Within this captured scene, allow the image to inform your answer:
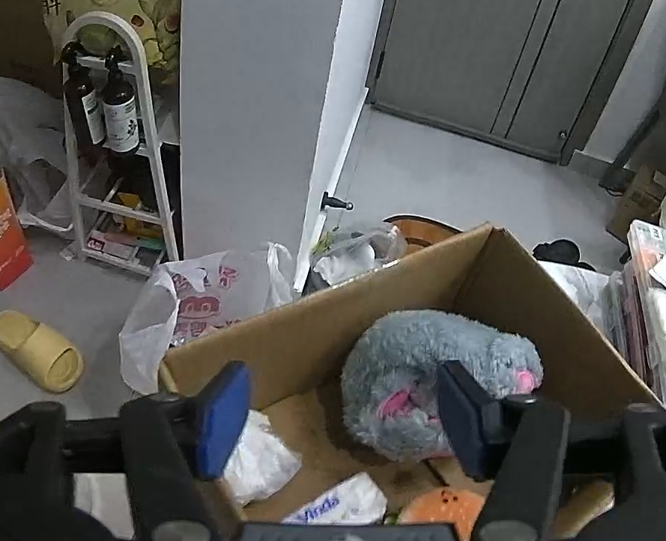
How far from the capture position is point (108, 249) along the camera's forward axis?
3.923ft

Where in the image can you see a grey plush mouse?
(426, 362)

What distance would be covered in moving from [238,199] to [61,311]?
486 mm

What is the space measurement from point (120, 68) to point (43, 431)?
2.858ft

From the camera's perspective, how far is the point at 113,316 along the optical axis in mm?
1148

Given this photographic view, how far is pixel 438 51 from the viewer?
66.29 inches

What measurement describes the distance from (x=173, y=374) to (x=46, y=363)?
916mm

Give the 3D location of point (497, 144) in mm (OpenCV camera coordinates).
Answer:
(571, -432, 1844)

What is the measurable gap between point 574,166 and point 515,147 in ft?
0.77

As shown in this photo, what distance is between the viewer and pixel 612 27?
57.15 inches

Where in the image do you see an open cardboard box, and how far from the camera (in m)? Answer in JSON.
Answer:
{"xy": [562, 309], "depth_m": 0.285}

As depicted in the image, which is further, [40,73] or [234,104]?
[40,73]

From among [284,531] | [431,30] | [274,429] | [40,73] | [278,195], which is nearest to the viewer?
[284,531]

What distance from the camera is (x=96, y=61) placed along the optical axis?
80.1 cm

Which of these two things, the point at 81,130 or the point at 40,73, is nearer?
the point at 81,130

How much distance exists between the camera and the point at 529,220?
5.288 feet

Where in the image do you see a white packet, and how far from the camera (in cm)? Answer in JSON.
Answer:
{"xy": [261, 451], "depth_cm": 26.4}

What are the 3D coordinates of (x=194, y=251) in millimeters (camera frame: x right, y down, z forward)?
(-292, -39, 1154)

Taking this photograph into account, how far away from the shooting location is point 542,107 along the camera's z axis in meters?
1.72

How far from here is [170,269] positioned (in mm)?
921
